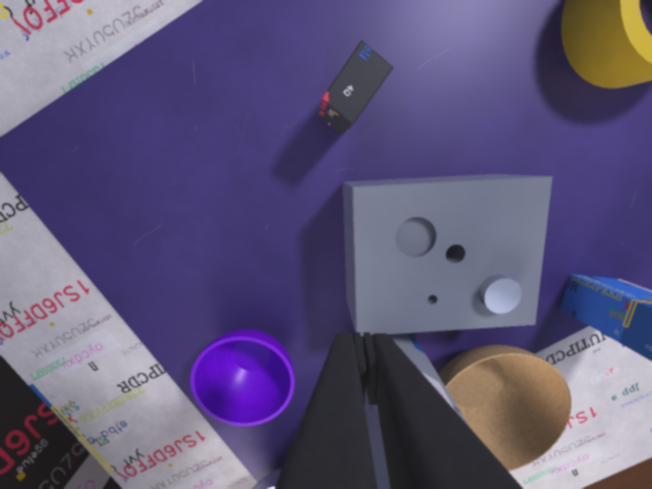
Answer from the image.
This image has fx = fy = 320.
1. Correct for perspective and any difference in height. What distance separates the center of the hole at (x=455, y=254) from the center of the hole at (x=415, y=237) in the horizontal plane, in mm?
30 millimeters
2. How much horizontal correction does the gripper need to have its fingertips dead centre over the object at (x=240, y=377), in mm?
126 millimeters
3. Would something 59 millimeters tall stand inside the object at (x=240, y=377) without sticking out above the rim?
Nope
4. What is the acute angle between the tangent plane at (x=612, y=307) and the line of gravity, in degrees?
0 degrees
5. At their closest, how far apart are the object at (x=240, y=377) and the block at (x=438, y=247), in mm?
59 millimeters
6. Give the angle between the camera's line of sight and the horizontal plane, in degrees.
76 degrees
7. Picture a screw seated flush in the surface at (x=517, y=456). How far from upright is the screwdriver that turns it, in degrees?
81 degrees
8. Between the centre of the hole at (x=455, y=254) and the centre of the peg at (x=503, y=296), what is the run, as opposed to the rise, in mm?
41 millimeters
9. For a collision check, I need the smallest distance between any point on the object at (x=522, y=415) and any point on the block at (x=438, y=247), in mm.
32 millimeters
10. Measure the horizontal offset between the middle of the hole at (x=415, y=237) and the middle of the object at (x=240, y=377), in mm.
173 millimeters
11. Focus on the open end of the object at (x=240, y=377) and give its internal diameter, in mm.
75 millimeters
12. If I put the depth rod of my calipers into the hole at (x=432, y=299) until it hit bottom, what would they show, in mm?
6 millimeters
